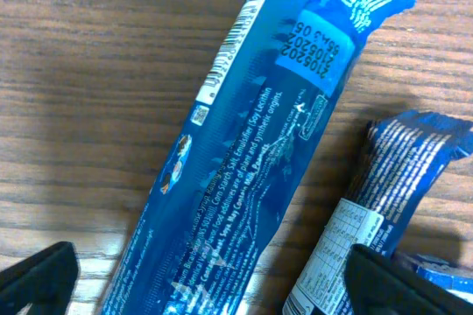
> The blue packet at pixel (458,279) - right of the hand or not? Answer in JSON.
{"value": true}
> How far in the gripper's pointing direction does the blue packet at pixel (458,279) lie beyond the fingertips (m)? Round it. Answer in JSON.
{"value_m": 0.01}
